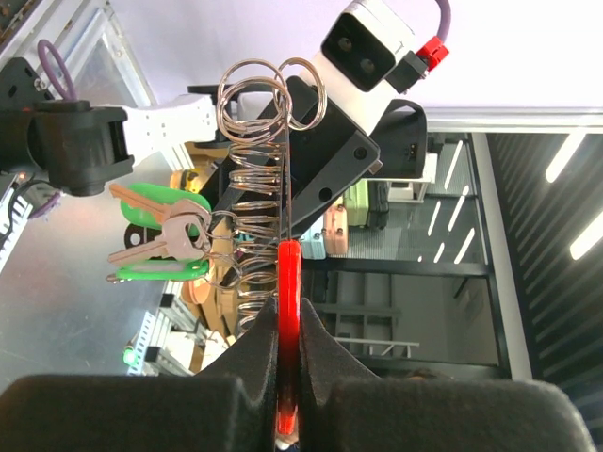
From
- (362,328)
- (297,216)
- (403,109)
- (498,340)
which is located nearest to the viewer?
(297,216)

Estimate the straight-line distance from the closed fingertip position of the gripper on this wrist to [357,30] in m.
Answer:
0.152

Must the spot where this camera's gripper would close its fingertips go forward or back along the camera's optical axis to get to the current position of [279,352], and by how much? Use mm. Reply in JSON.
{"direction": "back", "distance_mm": 63}

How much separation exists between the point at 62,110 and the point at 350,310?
166.55 inches

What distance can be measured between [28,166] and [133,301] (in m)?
0.367

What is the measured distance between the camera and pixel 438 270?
4.007 meters

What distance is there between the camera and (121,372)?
2.189 ft

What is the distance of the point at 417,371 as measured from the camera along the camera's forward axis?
363.4cm

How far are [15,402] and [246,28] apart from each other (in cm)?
67.1

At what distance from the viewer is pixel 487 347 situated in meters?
3.860

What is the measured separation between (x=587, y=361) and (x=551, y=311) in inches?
18.83

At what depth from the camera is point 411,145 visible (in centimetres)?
32.1

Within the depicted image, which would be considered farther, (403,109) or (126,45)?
(126,45)

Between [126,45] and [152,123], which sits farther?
[126,45]

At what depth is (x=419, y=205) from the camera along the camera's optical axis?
4.242 m

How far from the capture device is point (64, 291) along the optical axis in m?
0.527

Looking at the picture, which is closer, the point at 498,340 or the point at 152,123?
the point at 152,123

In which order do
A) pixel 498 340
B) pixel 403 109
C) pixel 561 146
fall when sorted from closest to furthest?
pixel 403 109
pixel 561 146
pixel 498 340

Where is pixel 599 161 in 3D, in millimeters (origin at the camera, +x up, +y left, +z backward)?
(435, -2008, -2771)

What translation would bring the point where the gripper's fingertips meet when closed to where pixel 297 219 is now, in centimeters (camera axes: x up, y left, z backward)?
(2.4, -0.2, -9.1)

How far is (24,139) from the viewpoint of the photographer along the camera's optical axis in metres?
0.375

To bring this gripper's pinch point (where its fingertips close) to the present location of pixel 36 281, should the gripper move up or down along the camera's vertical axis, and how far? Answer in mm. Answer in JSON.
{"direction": "down", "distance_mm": 47}

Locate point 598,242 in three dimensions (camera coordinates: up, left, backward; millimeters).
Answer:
(-108, -1952, -2697)

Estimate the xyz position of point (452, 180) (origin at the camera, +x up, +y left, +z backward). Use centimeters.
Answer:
(48.0, -158.3, -430.9)

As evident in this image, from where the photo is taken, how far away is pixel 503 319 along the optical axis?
3.593 meters

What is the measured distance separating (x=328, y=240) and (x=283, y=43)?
3.189 m

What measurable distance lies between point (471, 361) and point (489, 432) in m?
4.401
